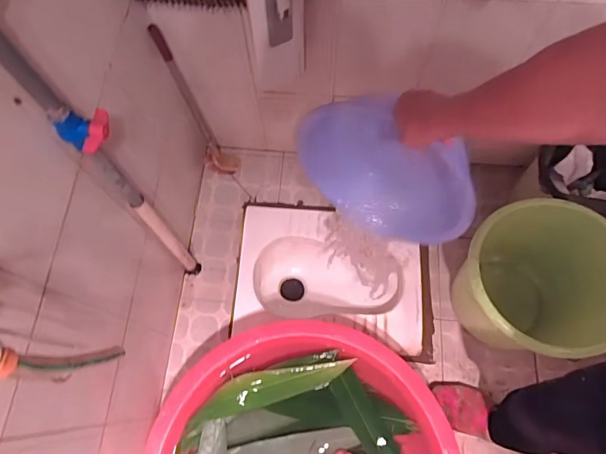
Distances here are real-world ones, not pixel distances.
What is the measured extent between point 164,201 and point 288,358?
0.482 m

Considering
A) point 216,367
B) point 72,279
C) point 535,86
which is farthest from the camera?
point 216,367

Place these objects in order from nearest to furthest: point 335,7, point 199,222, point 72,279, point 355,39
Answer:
point 72,279 < point 335,7 < point 355,39 < point 199,222

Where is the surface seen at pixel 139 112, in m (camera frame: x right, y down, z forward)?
(-0.326, -0.228, 0.856)

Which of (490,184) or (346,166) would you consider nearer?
(346,166)

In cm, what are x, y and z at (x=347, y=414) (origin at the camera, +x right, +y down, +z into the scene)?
(10.6, 44.6, 101.8)

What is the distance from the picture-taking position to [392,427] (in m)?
0.997

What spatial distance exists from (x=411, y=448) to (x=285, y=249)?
24.96 inches

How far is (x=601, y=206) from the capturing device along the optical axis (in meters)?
0.986

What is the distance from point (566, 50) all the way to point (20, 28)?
0.603 m

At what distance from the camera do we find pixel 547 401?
2.081ft

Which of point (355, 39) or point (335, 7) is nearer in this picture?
point (335, 7)

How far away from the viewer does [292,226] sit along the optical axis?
127.6 centimetres

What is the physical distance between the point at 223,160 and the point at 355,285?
1.819 ft

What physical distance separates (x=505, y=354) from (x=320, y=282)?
0.551 meters

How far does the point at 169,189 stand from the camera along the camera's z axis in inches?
40.83

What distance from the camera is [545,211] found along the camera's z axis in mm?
946

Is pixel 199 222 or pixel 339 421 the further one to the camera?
pixel 199 222

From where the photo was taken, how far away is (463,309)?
1.108 m

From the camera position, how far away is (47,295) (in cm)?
63.0

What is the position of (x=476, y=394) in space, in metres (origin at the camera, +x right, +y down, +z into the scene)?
(0.436, 0.420, 1.076)

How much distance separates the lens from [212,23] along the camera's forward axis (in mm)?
920

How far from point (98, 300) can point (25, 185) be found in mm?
275
